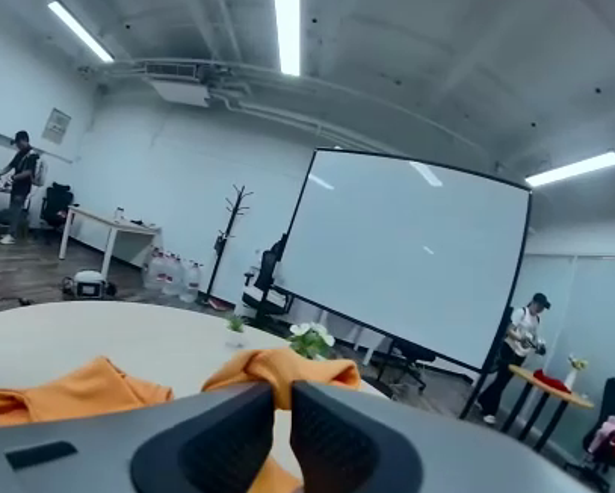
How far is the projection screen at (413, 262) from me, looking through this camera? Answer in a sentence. It's about 1.04 m away.
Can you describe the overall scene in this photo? A gripper is holding an orange cloth over a pale round table in a large, office-like room with strip lights on the ceiling. A big white board with a dark frame stands behind the table, along with chairs, a coat stand and some large plastic bottles. Two people in dark caps stand on opposite sides of the room.
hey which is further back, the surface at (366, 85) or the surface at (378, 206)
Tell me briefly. Looks like the surface at (366, 85).
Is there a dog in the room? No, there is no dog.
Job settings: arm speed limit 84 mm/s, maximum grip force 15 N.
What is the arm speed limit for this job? The arm speed limit is 84 mm/s.
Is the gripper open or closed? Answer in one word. Closed
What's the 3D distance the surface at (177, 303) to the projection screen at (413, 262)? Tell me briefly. 2.69 m or so.
